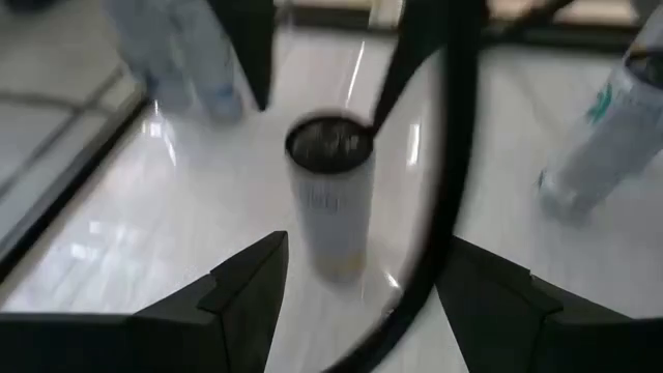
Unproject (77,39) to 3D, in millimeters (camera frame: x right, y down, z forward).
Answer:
(-1921, -1120, 2484)

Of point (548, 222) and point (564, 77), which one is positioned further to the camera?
point (564, 77)

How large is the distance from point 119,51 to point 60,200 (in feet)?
0.609

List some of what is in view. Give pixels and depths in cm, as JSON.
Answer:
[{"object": "upright can", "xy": [330, 192], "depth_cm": 19.1}]

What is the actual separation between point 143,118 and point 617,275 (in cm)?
58.1

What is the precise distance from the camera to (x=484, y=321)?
0.251 ft

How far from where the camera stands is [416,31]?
0.397 feet

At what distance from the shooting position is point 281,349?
0.282 m

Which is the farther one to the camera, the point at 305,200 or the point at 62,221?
the point at 62,221

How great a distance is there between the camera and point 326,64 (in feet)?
1.724

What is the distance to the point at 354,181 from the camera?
19.0 cm

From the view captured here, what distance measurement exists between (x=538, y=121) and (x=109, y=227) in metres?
0.529

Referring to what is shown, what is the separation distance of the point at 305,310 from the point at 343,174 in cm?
16.8

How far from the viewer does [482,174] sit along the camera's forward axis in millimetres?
384

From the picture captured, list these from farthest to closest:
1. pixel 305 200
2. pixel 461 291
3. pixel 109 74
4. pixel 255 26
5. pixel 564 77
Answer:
pixel 109 74
pixel 564 77
pixel 305 200
pixel 255 26
pixel 461 291

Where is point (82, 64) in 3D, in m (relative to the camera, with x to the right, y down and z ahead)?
(-1.728, -0.857, 2.280)

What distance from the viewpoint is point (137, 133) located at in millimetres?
449

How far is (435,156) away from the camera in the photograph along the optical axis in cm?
40.4
